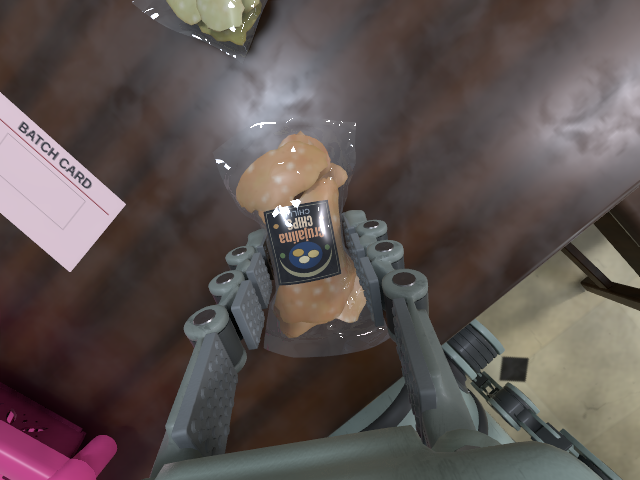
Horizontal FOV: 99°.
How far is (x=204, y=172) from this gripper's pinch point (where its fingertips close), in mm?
119

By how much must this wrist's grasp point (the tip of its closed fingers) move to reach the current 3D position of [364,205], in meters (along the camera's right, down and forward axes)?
(0.040, -0.033, 0.061)

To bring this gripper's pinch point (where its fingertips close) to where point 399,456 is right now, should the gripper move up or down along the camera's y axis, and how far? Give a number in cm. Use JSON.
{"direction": "down", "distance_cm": 2.5}

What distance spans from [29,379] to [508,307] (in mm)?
1208

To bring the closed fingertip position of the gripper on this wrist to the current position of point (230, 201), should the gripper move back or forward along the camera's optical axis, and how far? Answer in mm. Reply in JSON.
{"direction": "forward", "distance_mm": 64}

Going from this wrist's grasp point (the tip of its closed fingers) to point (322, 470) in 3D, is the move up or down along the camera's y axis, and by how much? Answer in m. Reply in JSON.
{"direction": "down", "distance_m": 0.027}

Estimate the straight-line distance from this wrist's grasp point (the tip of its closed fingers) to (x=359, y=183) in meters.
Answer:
0.085

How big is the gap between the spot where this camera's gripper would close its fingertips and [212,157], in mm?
120

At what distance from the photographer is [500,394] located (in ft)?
2.145

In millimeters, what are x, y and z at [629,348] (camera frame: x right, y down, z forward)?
(1127, 395, 997)

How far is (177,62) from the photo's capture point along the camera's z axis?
0.662 feet

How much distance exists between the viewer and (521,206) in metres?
0.207

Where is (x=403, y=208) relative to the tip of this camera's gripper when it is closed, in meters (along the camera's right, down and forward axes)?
(0.070, -0.031, 0.060)

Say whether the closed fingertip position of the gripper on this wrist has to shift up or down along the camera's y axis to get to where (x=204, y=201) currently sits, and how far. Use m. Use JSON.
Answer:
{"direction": "up", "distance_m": 0.036}

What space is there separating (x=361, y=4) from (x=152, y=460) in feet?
1.341

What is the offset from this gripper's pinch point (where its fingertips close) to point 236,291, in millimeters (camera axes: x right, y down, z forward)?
(-28, 14, -40)

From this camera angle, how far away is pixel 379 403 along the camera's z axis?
40.9cm

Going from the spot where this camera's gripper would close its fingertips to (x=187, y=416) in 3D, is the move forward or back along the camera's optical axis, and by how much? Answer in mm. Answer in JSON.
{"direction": "back", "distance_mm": 85}

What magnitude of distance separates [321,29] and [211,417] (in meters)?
0.235

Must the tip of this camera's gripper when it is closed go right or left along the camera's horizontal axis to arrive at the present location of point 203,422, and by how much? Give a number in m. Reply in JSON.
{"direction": "left", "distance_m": 0.024}
